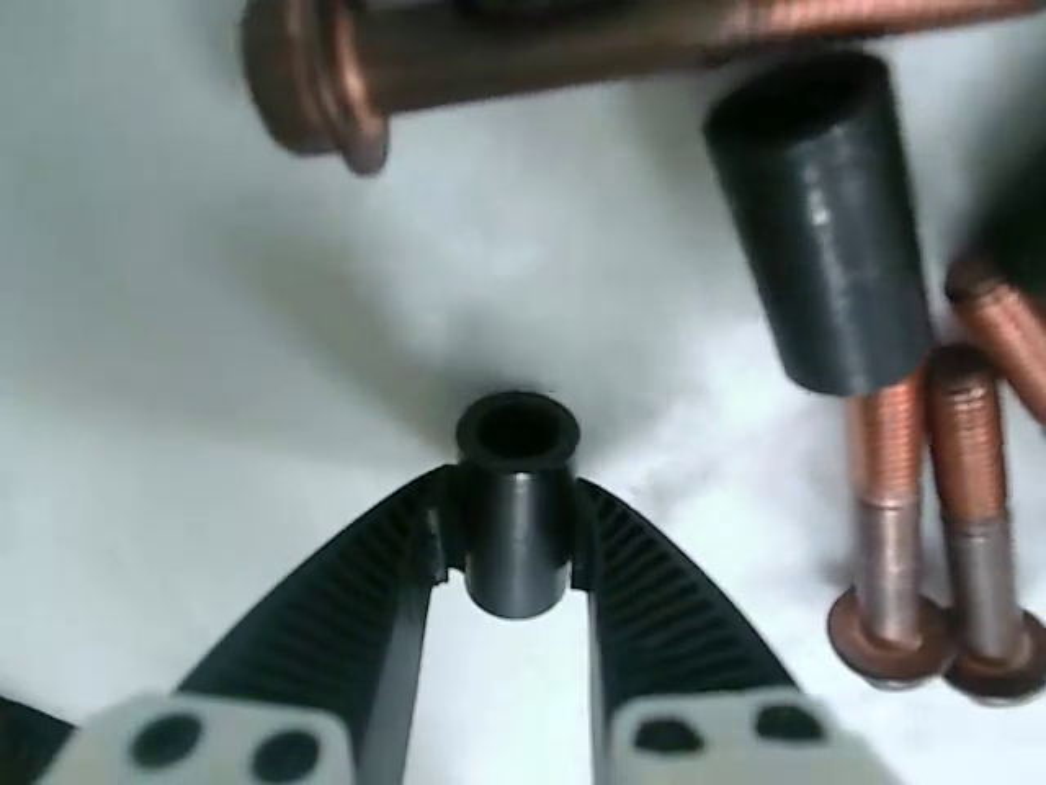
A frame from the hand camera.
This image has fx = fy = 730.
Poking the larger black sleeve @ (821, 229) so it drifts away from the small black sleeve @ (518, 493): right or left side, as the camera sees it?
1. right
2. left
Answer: 2
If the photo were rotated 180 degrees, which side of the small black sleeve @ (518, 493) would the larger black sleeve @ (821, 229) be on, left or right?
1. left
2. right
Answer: 1
